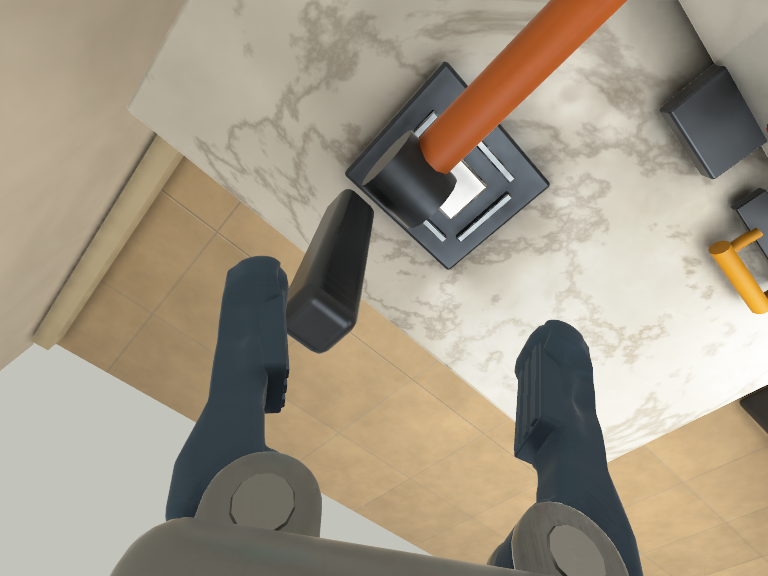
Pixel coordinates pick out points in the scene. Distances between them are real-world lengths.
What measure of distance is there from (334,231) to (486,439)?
1.929 m

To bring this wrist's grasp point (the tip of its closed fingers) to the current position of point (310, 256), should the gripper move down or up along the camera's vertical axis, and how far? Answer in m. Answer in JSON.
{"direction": "up", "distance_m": 0.028}

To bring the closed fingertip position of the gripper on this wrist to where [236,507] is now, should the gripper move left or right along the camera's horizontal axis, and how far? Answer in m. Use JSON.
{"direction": "left", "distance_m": 0.029}

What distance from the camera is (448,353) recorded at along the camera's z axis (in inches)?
21.34

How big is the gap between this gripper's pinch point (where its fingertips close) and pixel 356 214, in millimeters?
192

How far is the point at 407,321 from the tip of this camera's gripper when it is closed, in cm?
39.7

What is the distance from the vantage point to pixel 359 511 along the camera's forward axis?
7.502ft

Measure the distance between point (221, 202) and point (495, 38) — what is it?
1211 mm

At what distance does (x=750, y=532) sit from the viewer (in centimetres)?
226.2

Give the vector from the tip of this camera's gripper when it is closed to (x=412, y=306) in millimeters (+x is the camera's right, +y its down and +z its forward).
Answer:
(29, 15, 383)

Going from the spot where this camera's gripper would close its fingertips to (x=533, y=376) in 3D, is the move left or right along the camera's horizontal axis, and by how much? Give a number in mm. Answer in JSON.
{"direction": "right", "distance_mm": 32}

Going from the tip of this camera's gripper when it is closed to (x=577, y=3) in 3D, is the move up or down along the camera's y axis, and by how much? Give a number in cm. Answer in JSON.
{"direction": "up", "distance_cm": 14.5}

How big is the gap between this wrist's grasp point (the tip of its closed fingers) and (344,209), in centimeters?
18.6

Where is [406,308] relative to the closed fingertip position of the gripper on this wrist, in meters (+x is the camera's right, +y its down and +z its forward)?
(0.021, 0.017, 0.384)

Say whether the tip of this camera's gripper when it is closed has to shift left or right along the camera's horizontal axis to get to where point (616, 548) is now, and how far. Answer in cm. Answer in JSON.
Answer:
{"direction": "right", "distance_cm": 3.3}

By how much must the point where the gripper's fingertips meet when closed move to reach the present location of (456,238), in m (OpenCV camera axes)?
(0.071, -0.062, 0.304)

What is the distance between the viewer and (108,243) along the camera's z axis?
137.4 cm

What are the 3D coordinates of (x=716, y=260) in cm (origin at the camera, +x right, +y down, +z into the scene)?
(36.5, -3.0, 43.5)

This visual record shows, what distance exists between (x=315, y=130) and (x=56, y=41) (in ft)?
1.697

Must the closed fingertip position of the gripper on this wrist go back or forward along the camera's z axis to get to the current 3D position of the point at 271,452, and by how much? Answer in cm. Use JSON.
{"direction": "back", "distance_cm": 5.6}
